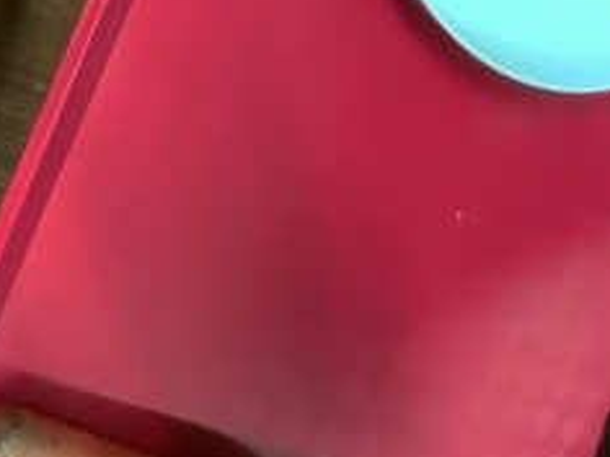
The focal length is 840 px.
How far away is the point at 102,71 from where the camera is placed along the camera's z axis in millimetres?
220

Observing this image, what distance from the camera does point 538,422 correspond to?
35.1 cm

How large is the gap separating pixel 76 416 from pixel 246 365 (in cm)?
5.6

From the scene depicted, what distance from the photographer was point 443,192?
29.2 cm

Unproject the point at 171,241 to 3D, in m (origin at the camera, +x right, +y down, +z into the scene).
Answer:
(-0.040, 0.004, 0.247)

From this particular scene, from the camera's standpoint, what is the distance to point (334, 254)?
278 mm

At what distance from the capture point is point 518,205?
0.310 meters

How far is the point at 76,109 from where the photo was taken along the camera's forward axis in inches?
8.49

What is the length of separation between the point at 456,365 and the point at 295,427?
0.066m

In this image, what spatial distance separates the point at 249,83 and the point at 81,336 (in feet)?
0.291

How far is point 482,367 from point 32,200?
0.609 feet

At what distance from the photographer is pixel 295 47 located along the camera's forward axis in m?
0.248

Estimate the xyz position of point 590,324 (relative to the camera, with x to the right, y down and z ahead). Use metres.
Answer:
(0.109, 0.036, 0.348)

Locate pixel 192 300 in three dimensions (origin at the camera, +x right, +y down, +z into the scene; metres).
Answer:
(-0.035, 0.022, 0.256)

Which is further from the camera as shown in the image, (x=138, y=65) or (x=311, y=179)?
(x=311, y=179)

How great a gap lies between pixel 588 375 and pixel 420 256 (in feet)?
0.349

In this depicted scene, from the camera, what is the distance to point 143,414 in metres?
0.260

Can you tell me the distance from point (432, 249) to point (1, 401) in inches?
5.91

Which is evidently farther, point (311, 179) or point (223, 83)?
point (311, 179)

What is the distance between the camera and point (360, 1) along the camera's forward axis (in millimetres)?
254
